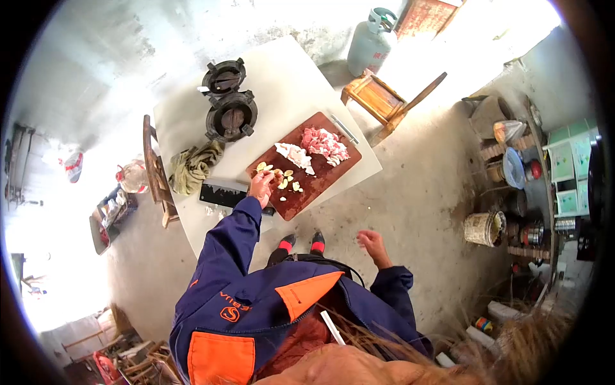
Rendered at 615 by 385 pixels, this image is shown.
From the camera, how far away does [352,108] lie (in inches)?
58.95

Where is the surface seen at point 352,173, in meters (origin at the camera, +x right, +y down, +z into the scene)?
(0.176, -0.049, 0.691)

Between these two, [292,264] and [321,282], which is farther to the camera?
[292,264]

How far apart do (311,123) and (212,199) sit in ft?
1.521

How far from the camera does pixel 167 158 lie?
0.704 meters

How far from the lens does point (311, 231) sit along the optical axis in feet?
4.373

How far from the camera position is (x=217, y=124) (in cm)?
69.6

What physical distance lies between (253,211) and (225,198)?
0.237 m

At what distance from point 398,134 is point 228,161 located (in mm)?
1303

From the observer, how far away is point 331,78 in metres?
1.581

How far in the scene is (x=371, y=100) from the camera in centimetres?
111.6

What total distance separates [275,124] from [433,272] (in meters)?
1.674

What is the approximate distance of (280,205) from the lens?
2.170 feet

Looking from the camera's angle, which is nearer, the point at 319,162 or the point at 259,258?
the point at 319,162

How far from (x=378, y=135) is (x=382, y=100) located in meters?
0.240

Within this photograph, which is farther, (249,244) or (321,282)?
(249,244)

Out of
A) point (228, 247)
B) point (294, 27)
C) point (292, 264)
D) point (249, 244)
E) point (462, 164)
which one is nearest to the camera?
point (292, 264)

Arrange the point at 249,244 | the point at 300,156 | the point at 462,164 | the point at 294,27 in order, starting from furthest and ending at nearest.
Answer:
the point at 462,164 → the point at 294,27 → the point at 300,156 → the point at 249,244

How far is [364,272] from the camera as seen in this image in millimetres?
1272

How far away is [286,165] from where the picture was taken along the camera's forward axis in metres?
0.671

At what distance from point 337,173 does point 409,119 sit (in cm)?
117.9

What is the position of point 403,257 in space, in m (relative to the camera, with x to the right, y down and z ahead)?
(0.794, 0.559, 1.346)

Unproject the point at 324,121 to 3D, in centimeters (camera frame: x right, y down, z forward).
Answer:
(7.8, -24.5, 71.0)
